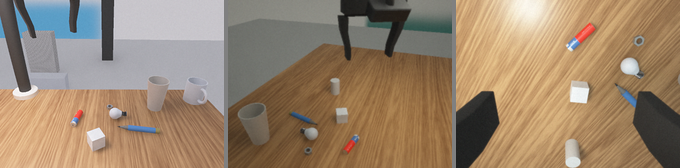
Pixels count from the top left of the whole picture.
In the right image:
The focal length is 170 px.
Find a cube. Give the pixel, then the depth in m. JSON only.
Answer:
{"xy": [578, 92], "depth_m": 0.363}

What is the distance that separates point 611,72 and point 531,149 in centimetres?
30.0

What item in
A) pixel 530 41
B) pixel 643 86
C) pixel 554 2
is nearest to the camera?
pixel 554 2

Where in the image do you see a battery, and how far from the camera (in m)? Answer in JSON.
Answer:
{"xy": [580, 37], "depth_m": 0.335}

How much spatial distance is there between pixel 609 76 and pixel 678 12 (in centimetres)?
18.6

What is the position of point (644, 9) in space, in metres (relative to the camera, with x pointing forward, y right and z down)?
(0.335, 0.151, -0.146)

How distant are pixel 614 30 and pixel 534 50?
0.170 m

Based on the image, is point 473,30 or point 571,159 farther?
point 571,159

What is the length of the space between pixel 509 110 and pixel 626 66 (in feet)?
0.950

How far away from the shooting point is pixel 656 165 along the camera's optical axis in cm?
51.2

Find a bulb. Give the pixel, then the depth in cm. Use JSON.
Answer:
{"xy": [631, 68], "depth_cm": 34.5}

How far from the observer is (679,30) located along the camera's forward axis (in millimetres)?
353

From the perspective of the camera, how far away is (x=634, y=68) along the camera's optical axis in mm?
346

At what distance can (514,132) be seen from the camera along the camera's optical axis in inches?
17.54

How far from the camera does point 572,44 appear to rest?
0.340 m

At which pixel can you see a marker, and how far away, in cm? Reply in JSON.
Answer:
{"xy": [627, 95], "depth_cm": 39.4}

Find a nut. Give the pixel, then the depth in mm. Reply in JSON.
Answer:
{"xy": [640, 42], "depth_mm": 355}

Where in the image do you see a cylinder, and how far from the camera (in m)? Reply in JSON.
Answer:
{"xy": [572, 153], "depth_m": 0.413}

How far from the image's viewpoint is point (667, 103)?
42.4 cm

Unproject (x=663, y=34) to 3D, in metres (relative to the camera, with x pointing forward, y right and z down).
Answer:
(0.355, 0.200, -0.103)

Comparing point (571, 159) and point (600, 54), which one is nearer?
point (600, 54)

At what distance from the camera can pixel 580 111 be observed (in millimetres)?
425

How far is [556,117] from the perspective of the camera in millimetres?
431
